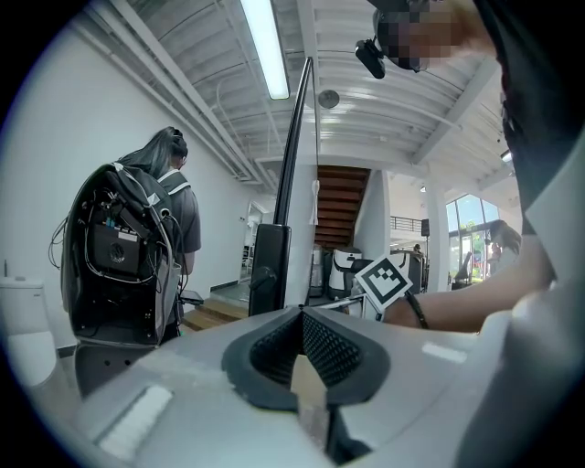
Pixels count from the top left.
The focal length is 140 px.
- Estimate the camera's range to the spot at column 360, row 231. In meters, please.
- 2.9 meters
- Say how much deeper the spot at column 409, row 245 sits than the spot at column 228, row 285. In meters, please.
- 1.0 meters
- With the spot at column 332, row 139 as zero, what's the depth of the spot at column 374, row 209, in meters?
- 0.4 meters
